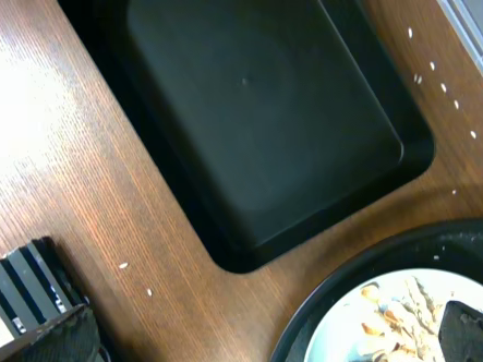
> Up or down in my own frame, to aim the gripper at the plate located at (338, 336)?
down
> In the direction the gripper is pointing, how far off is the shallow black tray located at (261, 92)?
23.2 centimetres
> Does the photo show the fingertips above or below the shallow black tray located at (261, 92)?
below
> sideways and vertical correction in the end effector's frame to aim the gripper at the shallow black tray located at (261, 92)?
0.9 centimetres to the left / 2.1 centimetres up
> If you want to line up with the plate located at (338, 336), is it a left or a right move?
right
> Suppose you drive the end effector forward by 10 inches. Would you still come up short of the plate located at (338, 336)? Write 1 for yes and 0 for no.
0
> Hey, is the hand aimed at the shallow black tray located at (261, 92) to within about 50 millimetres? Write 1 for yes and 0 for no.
1
